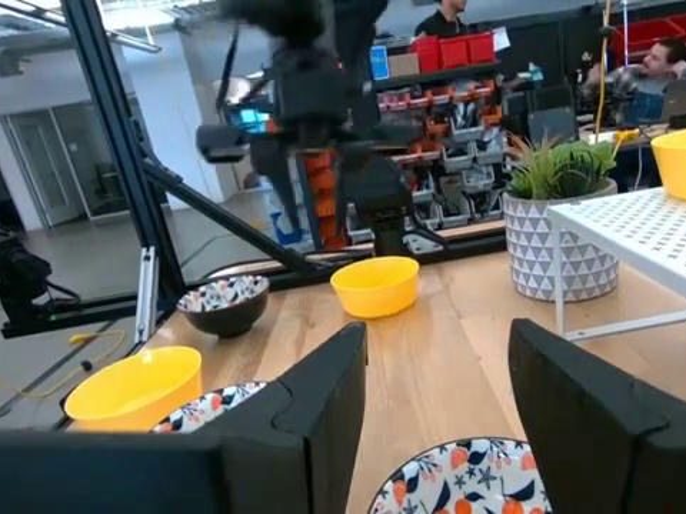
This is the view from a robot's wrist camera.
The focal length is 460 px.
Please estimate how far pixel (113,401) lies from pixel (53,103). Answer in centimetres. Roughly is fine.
530 cm

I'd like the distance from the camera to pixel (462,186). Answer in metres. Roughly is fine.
2.30 m

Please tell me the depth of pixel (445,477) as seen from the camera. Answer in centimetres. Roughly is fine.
26 cm

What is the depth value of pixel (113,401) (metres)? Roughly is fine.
0.46 m

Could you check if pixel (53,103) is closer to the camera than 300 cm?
no

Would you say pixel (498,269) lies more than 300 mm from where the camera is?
yes

